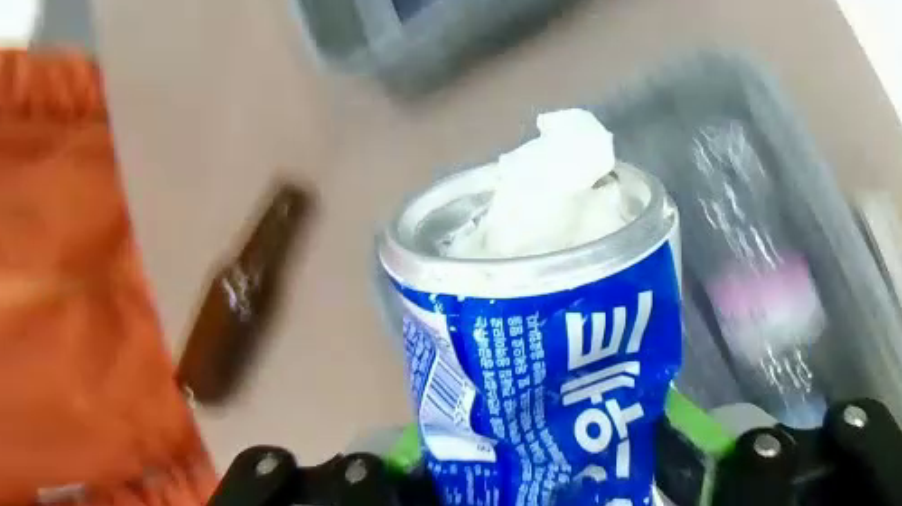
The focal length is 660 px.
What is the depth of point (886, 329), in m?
0.273
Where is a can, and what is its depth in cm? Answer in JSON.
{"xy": [541, 355], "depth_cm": 10.4}
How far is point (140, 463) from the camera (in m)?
0.538
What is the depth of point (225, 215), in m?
0.505
